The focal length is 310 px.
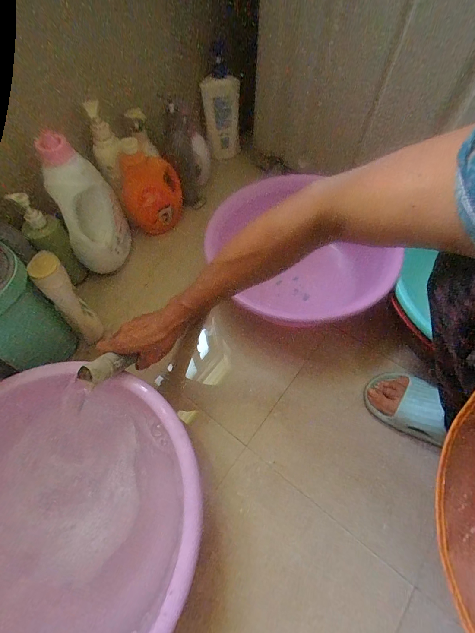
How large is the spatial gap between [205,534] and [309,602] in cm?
17.0

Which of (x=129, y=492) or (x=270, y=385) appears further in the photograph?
(x=270, y=385)

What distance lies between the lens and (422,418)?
0.50 metres

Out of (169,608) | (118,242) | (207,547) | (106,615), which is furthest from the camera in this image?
(118,242)

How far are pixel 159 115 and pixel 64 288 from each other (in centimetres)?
50.4

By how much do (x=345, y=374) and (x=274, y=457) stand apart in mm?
205

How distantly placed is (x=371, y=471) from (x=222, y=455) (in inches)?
9.78

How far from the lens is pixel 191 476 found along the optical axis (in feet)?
1.30

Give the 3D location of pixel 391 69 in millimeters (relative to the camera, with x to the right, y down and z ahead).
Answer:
(153, -246, 304)

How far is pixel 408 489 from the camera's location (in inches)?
18.98

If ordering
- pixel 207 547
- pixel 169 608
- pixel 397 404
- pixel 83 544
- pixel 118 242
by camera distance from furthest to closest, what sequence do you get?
1. pixel 118 242
2. pixel 397 404
3. pixel 207 547
4. pixel 83 544
5. pixel 169 608

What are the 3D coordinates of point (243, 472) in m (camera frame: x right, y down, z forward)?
(0.010, 0.261, 0.511)

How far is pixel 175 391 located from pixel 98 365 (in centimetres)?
19.1

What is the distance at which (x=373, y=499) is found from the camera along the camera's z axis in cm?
48.2

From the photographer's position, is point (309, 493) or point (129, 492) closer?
point (129, 492)

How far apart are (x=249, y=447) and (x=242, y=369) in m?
0.14

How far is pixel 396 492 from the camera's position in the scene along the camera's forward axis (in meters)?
0.48

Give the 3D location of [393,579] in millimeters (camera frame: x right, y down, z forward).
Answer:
(223, 375, 435)

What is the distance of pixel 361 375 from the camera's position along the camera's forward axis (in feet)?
1.91

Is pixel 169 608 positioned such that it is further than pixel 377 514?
No

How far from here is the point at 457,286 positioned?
0.732 ft

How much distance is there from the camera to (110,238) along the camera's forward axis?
0.67 meters

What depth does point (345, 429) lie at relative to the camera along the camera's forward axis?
1.793 ft
